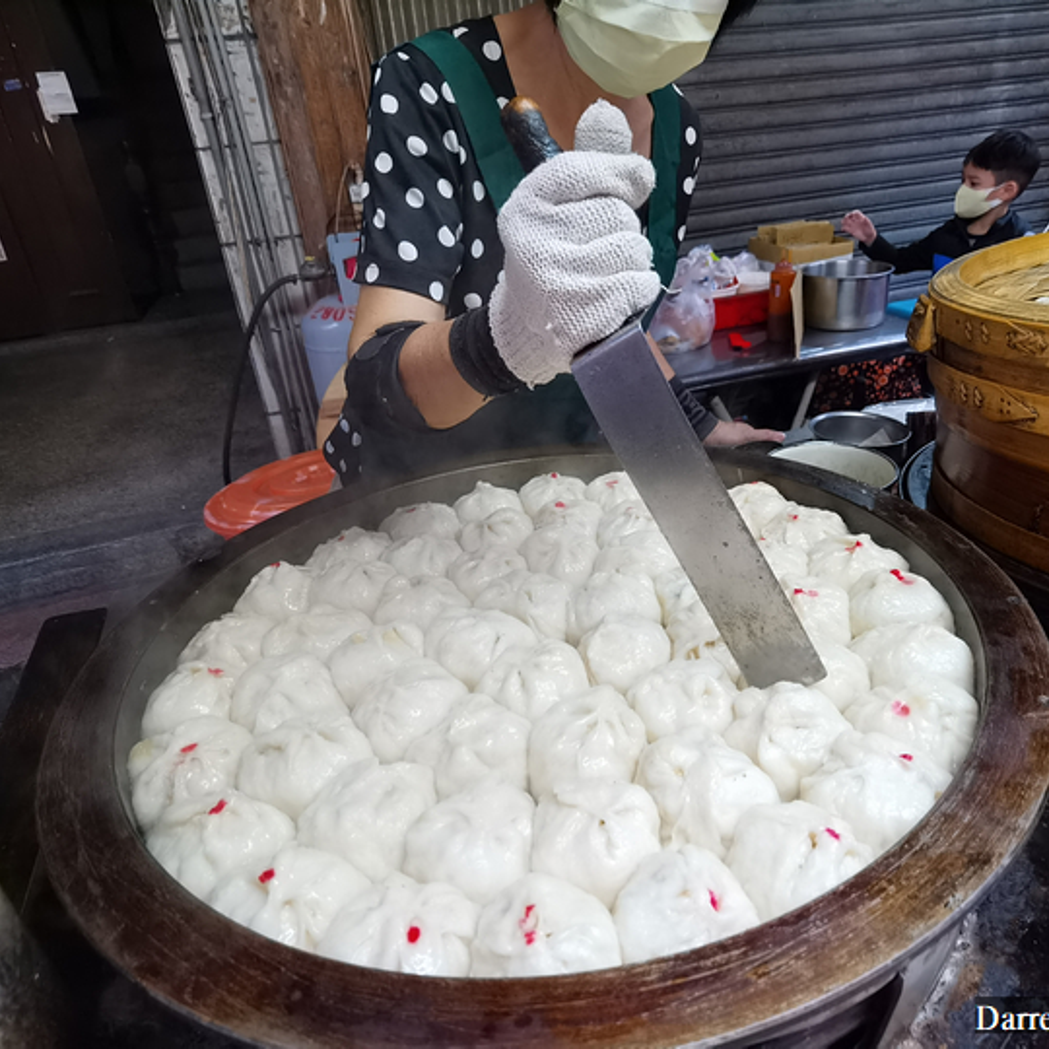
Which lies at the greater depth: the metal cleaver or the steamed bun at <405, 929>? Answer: The metal cleaver.
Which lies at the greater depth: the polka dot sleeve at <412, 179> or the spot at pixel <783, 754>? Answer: The polka dot sleeve at <412, 179>.
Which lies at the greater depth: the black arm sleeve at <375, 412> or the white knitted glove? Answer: The black arm sleeve.
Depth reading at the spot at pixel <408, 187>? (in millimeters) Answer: 807 mm.
